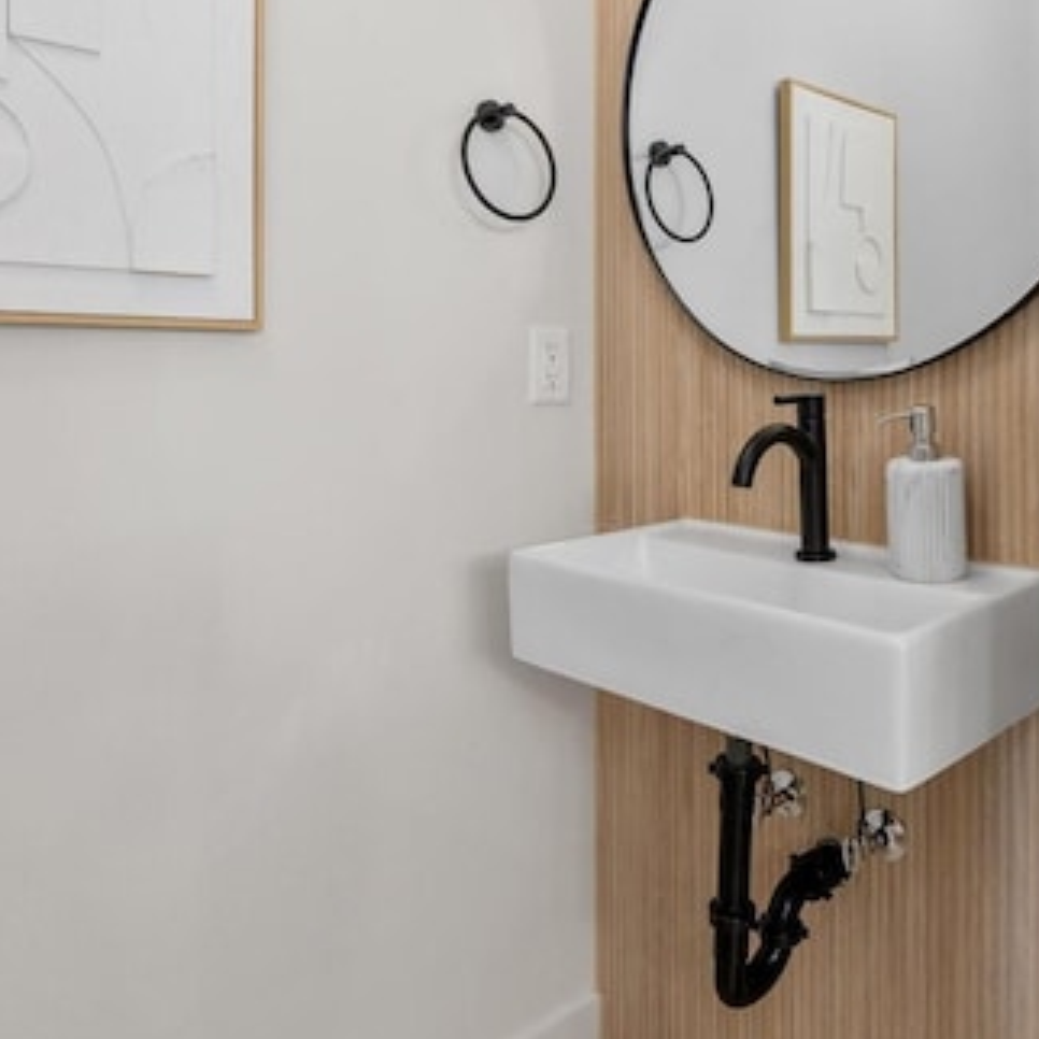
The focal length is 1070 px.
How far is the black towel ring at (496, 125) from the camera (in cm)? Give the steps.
Endpoints: (509, 101), (509, 224)
Physical size ≈ 17.5 cm
Apparent size = 224 − 101 = 123 px
Distance = focal length × physical size ÷ apparent size = 1070 × 17.5 ÷ 123 = 152.2 cm
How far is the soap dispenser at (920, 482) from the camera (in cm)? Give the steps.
Endpoints: (923, 404), (928, 583)
Physical size ≈ 20.6 cm
Apparent size = √((928 − 923)² + (583 − 404)²) = 179 px
Distance = focal length × physical size ÷ apparent size = 1070 × 20.6 ÷ 179 = 123.1 cm
